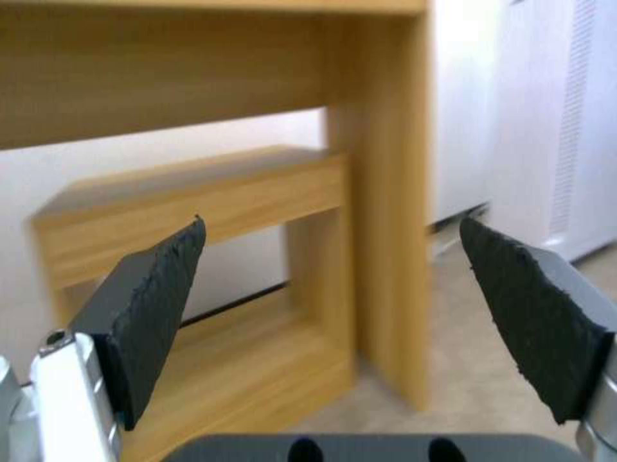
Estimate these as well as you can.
What is the depth value of pixel 90,169? Answer in a sentence. -> The depth is 33.4 inches.
What is the depth value of pixel 578,398? Answer in a sentence. -> The depth is 3.0 inches.
What is the depth value of pixel 515,93? Answer in a sentence. -> The depth is 42.8 inches.
What is the depth value of pixel 536,339? Answer in a sentence. -> The depth is 3.5 inches.
